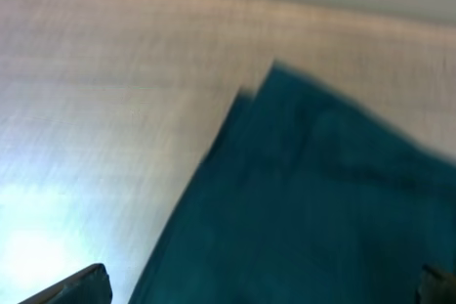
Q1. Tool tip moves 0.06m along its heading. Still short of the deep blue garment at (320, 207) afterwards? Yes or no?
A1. Yes.

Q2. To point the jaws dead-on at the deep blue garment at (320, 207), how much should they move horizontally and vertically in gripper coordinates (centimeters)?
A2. right by 3.8; down by 4.8

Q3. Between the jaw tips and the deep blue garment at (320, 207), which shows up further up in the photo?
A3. The deep blue garment at (320, 207).

